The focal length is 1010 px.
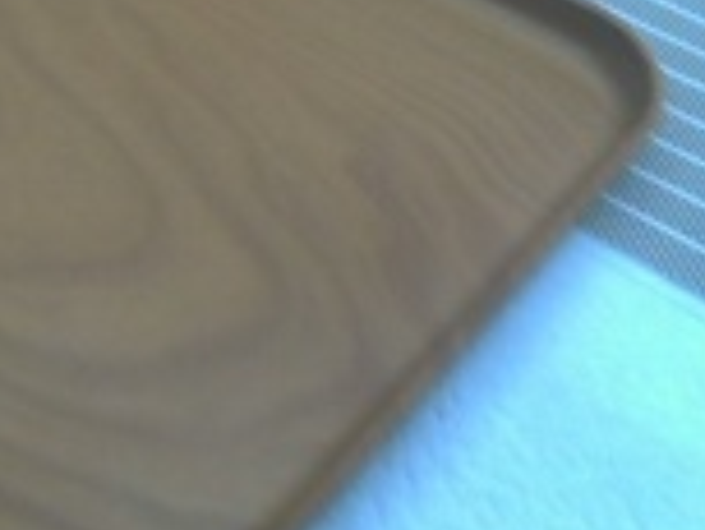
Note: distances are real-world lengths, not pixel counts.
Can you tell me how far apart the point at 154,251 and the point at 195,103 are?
0.047 meters

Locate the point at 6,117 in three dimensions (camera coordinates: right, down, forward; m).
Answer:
(-0.086, -0.037, 0.243)

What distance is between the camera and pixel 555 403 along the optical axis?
21.3 centimetres

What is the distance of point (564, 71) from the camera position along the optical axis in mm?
268

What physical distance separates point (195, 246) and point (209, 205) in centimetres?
1.3

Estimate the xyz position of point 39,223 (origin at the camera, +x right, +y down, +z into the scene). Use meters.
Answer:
(-0.072, -0.010, 0.224)

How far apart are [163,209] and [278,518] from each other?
0.263 ft

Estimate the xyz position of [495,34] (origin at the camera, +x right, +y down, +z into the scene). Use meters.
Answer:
(0.037, -0.060, 0.275)

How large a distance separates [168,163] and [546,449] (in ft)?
0.355

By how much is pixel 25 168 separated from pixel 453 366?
4.34 inches

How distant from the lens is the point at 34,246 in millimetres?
220

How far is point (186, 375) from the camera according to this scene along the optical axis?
204 mm

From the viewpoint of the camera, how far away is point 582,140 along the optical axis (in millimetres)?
254

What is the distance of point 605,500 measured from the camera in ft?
0.659

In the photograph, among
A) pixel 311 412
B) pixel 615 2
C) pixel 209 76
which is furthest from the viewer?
pixel 615 2

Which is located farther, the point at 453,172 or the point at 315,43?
the point at 315,43

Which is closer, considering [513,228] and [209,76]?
[513,228]

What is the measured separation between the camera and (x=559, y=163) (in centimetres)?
24.9

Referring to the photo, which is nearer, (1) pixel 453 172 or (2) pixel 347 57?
(1) pixel 453 172

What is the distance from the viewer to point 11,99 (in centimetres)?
24.7

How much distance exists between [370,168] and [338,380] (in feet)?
0.195

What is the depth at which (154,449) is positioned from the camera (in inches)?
7.62

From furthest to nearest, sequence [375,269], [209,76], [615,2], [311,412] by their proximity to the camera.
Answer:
1. [615,2]
2. [209,76]
3. [375,269]
4. [311,412]
